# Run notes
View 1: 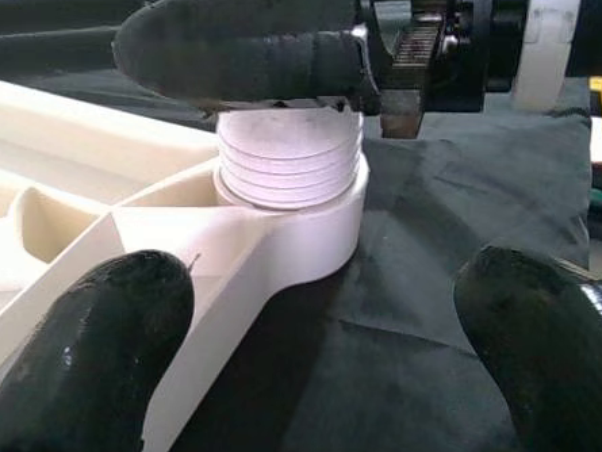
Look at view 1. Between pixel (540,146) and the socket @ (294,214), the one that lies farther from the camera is pixel (540,146).
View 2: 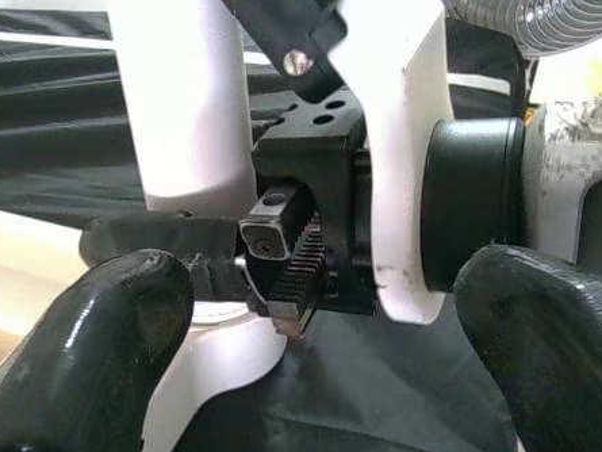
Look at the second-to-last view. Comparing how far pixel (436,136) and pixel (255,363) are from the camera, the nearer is pixel (255,363).
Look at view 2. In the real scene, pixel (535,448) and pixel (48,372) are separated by 7 cm, point to point.
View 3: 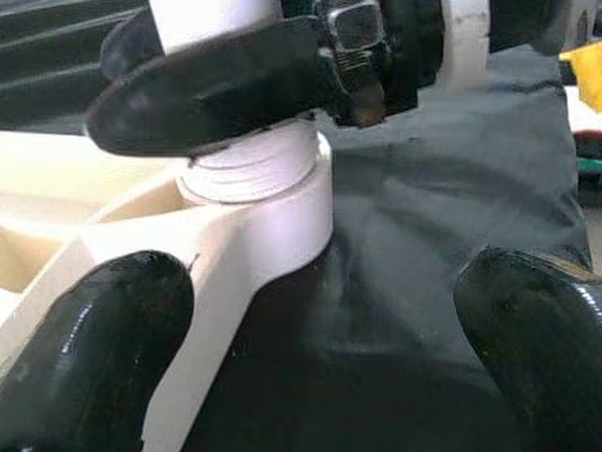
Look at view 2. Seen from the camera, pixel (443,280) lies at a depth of 13 cm.
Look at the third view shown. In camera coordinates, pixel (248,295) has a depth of 20 cm.
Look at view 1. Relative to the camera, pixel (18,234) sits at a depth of 18 cm.
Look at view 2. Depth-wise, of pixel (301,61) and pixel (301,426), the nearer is pixel (301,61).
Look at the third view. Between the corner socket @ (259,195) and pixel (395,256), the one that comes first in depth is the corner socket @ (259,195).
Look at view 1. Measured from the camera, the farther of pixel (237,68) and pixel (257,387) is pixel (257,387).
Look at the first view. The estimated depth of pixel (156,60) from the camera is 11 cm.
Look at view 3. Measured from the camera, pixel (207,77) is 14 cm away.
